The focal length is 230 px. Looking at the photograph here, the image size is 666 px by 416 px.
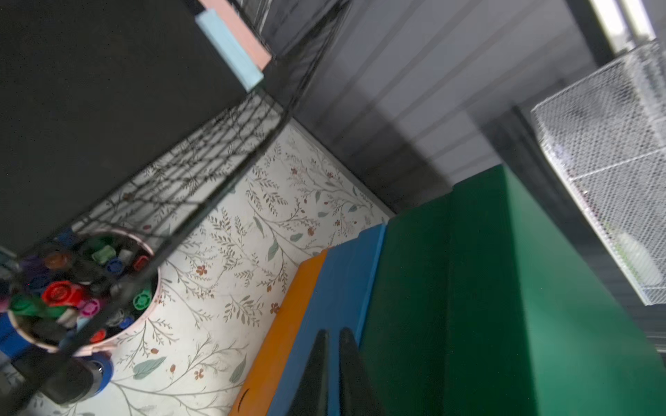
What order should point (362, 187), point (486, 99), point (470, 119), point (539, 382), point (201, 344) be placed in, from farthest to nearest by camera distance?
point (362, 187) → point (470, 119) → point (486, 99) → point (201, 344) → point (539, 382)

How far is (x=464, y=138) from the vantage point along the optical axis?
455 millimetres

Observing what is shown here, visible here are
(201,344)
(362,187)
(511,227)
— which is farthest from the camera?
(362,187)

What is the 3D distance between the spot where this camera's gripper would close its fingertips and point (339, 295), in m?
0.158

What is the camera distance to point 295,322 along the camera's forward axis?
11.96 inches

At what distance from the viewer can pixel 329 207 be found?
52.4cm

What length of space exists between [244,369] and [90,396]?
16.2 cm

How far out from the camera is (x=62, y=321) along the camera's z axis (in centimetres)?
18.8

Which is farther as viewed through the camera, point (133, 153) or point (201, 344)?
point (201, 344)

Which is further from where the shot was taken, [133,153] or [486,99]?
[486,99]

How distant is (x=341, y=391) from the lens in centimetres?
6.9

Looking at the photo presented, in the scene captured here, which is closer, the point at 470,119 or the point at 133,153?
the point at 133,153

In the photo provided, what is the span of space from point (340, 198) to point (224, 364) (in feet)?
1.188

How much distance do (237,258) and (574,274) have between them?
396 mm

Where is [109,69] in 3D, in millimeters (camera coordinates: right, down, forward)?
(-107, -62, 111)

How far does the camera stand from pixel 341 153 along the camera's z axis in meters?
0.598

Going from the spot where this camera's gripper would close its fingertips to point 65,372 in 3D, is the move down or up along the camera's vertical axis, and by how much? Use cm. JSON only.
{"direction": "down", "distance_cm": 9.1}

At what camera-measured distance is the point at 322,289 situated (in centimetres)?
29.3

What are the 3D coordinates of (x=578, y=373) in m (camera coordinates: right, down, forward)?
(0.126, 0.079, 0.119)

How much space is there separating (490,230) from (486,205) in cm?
2.1

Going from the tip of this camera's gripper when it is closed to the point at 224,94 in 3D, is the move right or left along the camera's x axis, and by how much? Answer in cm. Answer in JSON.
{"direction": "left", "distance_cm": 7.2}

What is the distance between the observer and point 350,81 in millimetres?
458

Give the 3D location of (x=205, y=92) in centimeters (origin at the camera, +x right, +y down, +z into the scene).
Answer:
(-8.0, -6.8, 14.7)

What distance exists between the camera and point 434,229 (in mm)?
193

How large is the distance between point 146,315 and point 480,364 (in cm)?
36.6

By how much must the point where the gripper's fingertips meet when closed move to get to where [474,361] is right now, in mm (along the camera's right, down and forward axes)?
(70, 20, 19)

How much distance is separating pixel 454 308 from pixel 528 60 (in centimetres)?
39.2
